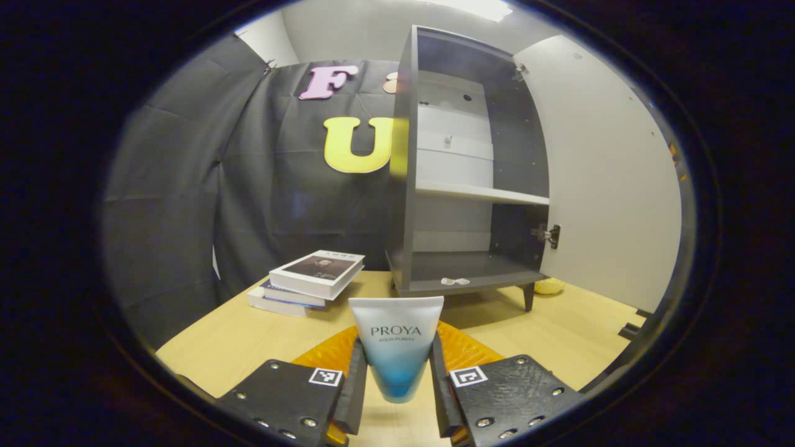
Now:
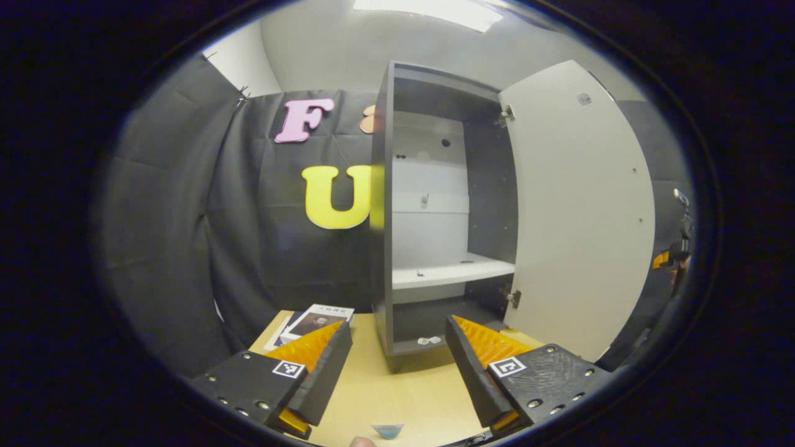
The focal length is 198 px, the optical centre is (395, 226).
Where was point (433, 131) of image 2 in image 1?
[455, 87]
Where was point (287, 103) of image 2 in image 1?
[313, 69]
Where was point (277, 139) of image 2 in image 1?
[301, 96]
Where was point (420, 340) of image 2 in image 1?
[443, 280]
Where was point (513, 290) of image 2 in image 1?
[550, 226]
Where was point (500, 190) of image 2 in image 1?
[523, 132]
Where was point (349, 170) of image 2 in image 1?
[371, 121]
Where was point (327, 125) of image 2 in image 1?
[350, 86]
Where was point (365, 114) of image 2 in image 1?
[388, 78]
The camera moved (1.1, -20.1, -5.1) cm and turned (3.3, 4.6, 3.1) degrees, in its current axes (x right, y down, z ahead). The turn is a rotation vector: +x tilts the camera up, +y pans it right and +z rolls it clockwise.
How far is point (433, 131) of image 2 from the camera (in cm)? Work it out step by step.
Match in image 1: (455, 87)
Lens distortion: too large to triangulate
Estimated depth: about 72.1 cm
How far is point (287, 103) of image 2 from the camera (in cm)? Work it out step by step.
Match in image 1: (313, 69)
Lens distortion: too large to triangulate
Estimated depth: about 79.4 cm
